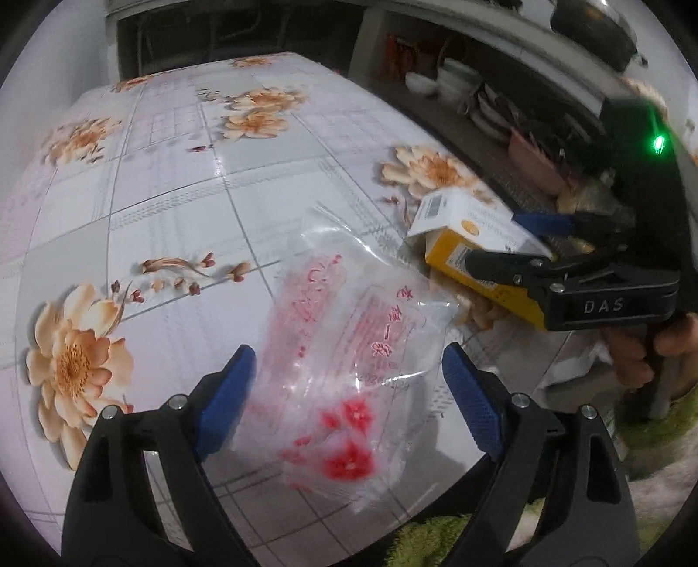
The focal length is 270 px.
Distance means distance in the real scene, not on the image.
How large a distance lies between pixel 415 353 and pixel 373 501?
0.084 metres

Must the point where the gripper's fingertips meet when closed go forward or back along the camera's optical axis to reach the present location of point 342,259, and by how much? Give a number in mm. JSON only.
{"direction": "forward", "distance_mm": 35}

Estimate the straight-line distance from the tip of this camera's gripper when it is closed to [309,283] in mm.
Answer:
44

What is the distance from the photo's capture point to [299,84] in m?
0.335

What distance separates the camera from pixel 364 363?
0.133m

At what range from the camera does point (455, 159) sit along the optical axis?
284 millimetres

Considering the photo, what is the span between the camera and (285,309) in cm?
13.9

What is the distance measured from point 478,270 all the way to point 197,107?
0.354 meters

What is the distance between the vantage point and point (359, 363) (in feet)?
0.433

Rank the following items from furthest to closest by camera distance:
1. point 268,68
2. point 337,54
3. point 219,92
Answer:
point 337,54, point 268,68, point 219,92

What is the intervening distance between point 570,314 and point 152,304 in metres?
0.204

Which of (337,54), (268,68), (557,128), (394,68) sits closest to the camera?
(268,68)

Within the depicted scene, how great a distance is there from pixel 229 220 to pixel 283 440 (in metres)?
0.136

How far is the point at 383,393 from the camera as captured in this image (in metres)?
0.126

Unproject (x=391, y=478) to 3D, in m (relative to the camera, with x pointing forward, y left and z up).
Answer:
(0.101, -0.019, -0.096)

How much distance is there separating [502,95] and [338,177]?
0.907 meters

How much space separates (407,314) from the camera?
0.508 ft

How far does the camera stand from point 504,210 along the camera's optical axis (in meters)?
0.251

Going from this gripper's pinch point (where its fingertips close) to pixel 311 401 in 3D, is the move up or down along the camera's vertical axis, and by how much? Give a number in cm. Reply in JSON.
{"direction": "down", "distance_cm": 2.3}

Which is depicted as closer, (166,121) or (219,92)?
(166,121)

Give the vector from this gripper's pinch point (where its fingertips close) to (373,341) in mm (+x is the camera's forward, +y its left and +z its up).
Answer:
(10, -12, 1)

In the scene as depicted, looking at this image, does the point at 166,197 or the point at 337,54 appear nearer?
the point at 166,197

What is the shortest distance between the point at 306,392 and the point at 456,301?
111mm

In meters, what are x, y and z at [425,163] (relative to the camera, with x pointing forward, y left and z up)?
(0.258, -0.079, 0.121)

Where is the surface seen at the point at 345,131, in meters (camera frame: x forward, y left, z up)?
(0.262, 0.006, 0.160)

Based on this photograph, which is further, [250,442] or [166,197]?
[166,197]

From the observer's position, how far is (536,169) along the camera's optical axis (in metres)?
0.554
